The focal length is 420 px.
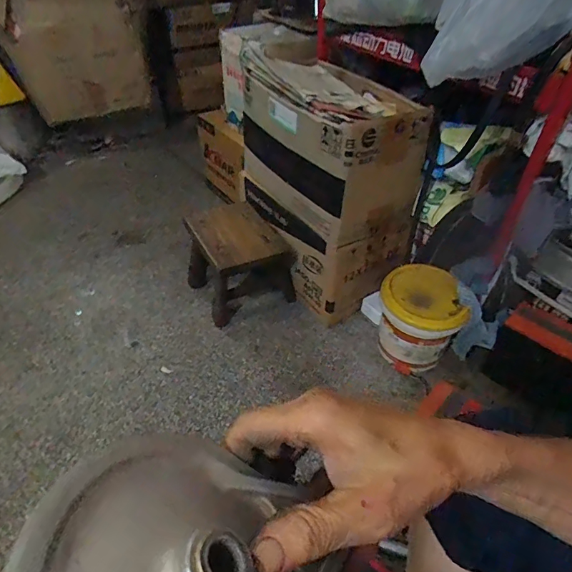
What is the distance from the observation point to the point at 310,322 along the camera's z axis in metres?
1.030

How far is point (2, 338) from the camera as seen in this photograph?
99.0cm

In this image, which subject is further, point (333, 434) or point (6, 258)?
point (6, 258)

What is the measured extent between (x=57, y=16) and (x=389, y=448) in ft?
5.967

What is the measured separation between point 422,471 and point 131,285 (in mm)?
1088

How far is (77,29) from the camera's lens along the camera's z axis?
148.9 cm

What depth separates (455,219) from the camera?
0.924 m

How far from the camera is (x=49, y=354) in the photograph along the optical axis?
0.956 metres

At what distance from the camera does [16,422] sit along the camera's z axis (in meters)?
0.826

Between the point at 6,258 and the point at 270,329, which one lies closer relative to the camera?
the point at 270,329

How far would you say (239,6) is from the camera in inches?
82.62

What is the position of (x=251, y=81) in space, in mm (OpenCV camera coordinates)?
(-77, -453, 926)

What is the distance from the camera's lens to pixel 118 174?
1.822 meters

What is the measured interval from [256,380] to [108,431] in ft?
1.002

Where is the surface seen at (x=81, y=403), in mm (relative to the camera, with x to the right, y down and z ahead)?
(-418, 240, 853)

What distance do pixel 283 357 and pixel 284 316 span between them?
4.92 inches

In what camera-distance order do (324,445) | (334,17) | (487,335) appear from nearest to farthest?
1. (324,445)
2. (487,335)
3. (334,17)

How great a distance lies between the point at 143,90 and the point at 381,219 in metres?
1.278

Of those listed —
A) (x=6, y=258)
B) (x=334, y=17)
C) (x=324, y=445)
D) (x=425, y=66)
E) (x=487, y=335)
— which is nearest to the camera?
(x=324, y=445)

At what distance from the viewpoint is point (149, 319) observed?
1049 millimetres

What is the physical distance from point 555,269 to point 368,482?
78.1cm

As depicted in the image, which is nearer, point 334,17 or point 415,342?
point 415,342

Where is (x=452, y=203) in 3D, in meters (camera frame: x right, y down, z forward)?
(0.357, -0.177, 0.899)
